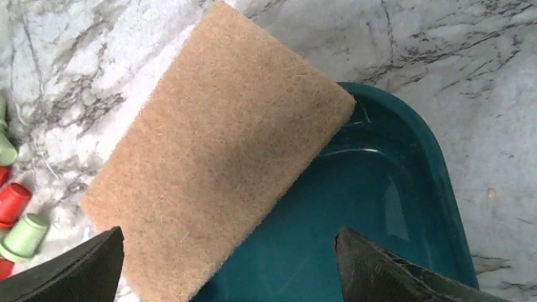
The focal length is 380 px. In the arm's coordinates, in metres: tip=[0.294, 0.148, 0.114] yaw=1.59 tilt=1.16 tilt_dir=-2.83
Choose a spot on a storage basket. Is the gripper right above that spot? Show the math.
Storage basket: at (405, 202)
Spot straight below the gripper: (312, 250)
Gap right in the picture ≈ 0.055 m
Gap up in the picture ≈ 0.024 m
Picture right, in the arm's axes = (cos(yaw), sin(yaw)) = (cos(1.59), sin(1.59)) = (-0.019, 1.000)
Picture up, in the arm's axes = (-sin(yaw), cos(yaw)) = (-1.000, -0.019)
Move = gap right * picture right + gap up * picture up = 0.055 * (-0.019, 1.000) + 0.024 * (-1.000, -0.019) = (-0.025, 0.055) m
New position = tip + move = (0.294, 0.148) + (-0.025, 0.055) = (0.269, 0.203) m
Length of the move = sqrt((-0.025)^2 + 0.055^2) = 0.060 m
Lined up (within 0.02 m)? 0.060 >= 0.02, so no
